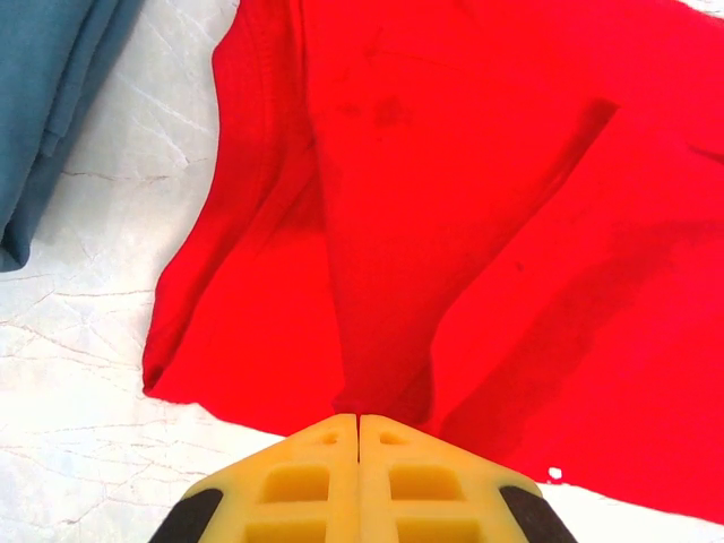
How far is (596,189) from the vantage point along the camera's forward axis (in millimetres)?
206

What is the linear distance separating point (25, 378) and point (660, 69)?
0.32m

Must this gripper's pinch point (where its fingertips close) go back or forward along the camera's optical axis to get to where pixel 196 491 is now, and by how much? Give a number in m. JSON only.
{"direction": "back", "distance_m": 0.030}

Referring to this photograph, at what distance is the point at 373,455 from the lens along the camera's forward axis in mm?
72

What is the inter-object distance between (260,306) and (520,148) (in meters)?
0.14

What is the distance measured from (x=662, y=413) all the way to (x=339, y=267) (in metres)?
0.17

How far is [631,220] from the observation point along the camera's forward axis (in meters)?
0.21

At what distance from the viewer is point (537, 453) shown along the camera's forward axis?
20.7 centimetres

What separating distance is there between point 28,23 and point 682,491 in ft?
1.14

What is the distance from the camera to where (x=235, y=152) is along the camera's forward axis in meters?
0.19

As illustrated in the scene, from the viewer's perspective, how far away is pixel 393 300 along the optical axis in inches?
7.83

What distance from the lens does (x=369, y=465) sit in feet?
0.23

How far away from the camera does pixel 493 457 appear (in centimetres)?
20.4

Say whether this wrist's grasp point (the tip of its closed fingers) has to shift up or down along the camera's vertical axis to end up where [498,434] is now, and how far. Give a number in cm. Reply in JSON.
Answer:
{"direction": "down", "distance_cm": 4.0}

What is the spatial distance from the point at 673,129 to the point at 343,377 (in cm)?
19.1

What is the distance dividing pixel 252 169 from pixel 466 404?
141 mm

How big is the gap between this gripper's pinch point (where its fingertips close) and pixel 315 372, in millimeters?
106

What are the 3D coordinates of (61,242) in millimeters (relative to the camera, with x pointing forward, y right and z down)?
(191, -127, -13)

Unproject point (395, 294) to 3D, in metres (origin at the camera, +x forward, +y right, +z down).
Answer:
(0.199, 0.018, 0.010)

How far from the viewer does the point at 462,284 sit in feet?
0.66

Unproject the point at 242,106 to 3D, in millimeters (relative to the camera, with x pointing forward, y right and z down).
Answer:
(186, -47, -70)

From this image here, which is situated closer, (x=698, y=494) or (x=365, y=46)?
(x=365, y=46)

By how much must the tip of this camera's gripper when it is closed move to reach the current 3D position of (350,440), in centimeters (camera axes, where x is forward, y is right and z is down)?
(-1.5, -0.2, -0.6)
